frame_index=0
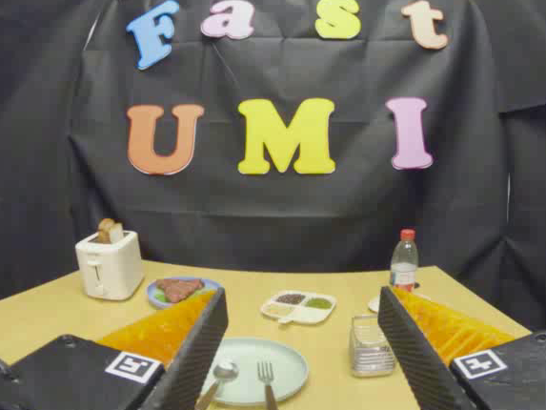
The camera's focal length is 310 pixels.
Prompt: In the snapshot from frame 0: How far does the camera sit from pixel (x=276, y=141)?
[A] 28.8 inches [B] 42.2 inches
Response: [B]

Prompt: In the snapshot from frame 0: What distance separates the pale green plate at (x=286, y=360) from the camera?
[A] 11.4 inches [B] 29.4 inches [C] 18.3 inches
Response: [C]

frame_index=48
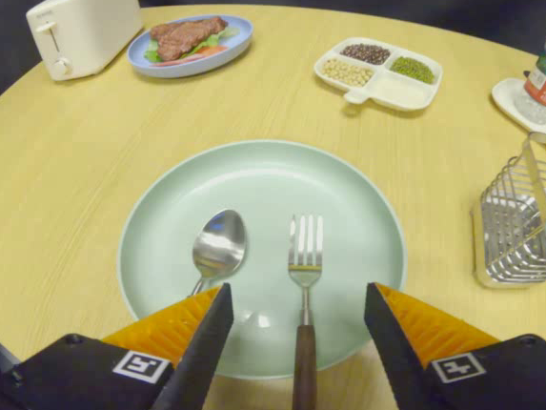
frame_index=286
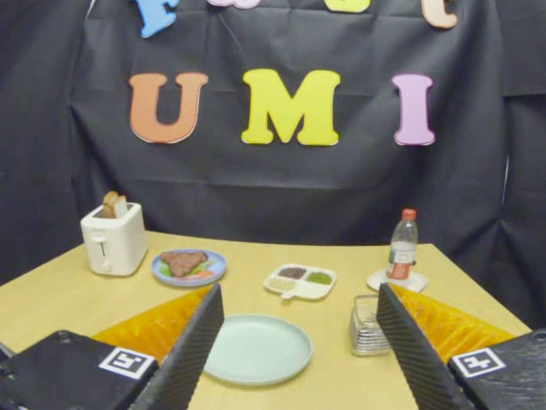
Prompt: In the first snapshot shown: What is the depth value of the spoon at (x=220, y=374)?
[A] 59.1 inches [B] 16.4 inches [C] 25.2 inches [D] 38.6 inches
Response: [B]

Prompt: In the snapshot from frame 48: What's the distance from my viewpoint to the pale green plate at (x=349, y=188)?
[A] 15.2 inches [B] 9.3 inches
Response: [B]

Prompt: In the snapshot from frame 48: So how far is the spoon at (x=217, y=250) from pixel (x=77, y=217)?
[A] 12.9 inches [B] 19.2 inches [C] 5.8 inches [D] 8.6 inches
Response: [C]

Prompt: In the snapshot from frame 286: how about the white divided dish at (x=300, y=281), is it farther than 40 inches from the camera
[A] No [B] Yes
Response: [A]

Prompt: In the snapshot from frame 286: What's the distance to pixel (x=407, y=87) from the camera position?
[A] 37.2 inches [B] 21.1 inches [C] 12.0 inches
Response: [A]

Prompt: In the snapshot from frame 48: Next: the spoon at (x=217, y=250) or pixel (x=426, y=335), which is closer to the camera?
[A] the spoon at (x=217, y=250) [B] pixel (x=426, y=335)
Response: [B]

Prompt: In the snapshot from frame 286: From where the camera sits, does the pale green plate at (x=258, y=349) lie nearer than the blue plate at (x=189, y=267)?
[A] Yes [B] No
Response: [A]

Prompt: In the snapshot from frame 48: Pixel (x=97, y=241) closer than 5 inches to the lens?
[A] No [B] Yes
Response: [A]

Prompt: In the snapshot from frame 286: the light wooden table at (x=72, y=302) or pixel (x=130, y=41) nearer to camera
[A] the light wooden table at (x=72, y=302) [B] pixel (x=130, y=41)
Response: [A]

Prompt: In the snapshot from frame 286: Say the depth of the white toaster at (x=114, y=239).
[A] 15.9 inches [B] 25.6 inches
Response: [B]

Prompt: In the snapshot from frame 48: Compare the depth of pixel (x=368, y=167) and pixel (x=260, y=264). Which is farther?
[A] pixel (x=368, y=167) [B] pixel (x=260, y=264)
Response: [A]

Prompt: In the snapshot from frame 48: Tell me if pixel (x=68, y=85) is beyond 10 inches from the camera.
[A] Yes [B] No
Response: [A]

